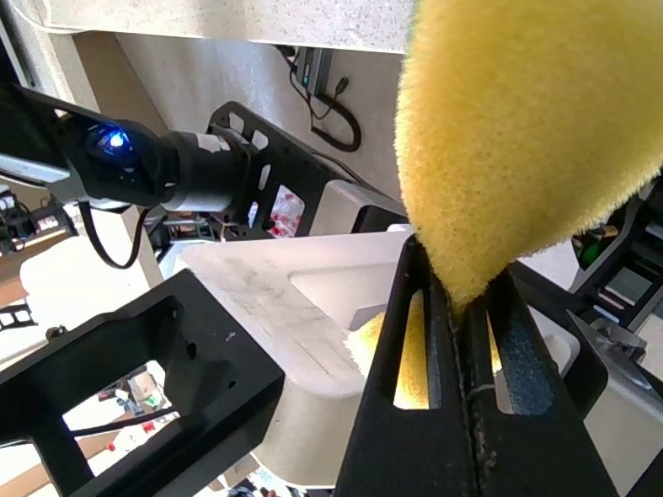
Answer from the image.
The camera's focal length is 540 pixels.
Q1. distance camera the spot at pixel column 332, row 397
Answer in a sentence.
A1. The photo places the spot at pixel column 332, row 397 at a depth of 24 centimeters.

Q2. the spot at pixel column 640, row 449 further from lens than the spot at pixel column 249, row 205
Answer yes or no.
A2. No.

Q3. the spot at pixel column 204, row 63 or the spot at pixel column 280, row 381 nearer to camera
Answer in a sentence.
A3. In the comparison between the spot at pixel column 204, row 63 and the spot at pixel column 280, row 381, the closer to the camera is the spot at pixel column 280, row 381.

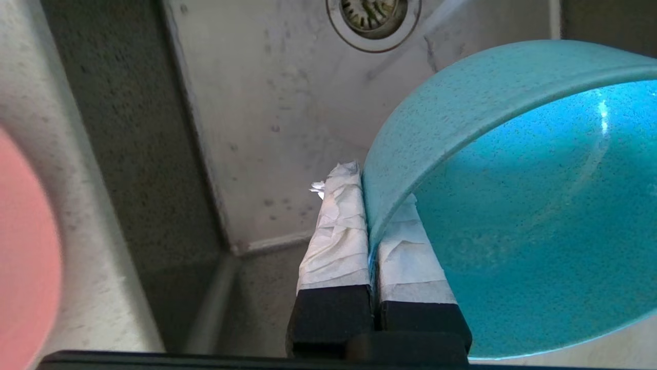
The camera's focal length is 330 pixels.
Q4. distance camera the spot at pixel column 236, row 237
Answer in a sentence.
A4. The photo places the spot at pixel column 236, row 237 at a depth of 42 centimeters.

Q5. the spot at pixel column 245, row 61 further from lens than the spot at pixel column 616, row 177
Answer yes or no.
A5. Yes.

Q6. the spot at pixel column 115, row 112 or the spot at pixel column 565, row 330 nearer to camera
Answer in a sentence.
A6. In the comparison between the spot at pixel column 115, row 112 and the spot at pixel column 565, row 330, the closer to the camera is the spot at pixel column 565, row 330.

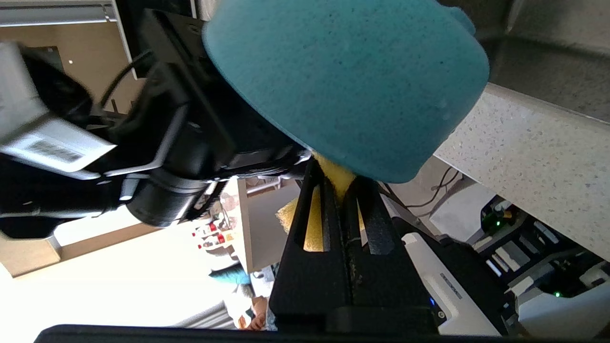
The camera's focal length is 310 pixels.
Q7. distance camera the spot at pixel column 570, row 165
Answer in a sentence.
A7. The photo places the spot at pixel column 570, row 165 at a depth of 26 centimeters.

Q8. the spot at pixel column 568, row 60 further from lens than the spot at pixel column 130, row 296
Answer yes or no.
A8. No.

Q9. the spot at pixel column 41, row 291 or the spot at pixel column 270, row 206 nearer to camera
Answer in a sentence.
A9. In the comparison between the spot at pixel column 41, row 291 and the spot at pixel column 270, row 206, the closer to the camera is the spot at pixel column 270, row 206.

